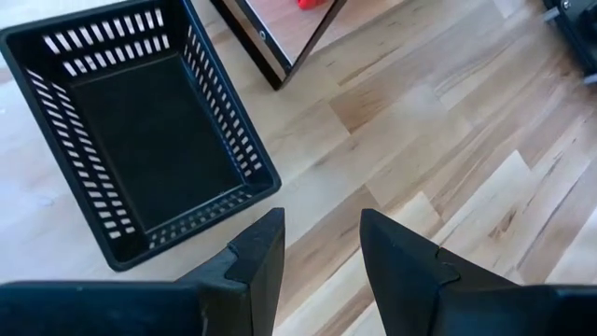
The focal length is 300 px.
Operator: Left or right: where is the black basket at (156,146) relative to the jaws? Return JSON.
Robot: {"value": "left"}
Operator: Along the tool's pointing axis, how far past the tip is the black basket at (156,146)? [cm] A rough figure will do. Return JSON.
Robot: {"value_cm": 13}
